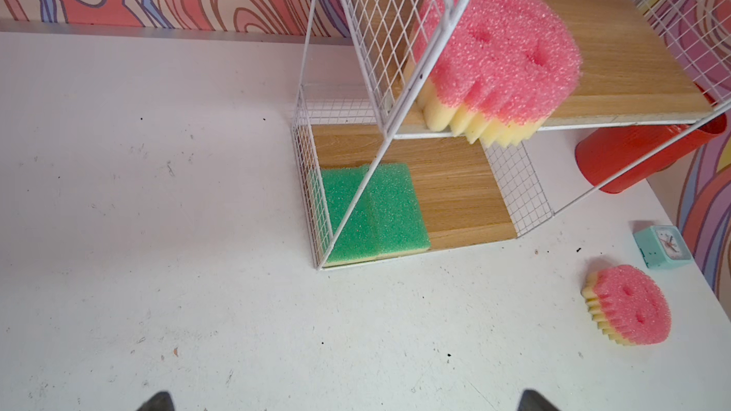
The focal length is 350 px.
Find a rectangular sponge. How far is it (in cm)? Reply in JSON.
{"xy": [384, 229], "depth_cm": 42.0}
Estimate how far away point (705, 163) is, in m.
0.595
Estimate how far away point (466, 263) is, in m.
0.467
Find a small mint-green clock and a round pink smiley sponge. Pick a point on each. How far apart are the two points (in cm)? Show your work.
Small mint-green clock: at (660, 242), depth ≈ 53.0 cm
Round pink smiley sponge: at (626, 302), depth ≈ 45.8 cm
Difference across the image ≈ 13.2 cm
Depth difference = 53.0 − 45.8 = 7.2 cm
Total distance = √(difference across the image² + depth difference²) = √(13.2² + 7.2²) = 15.0 cm
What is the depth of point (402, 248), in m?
0.418
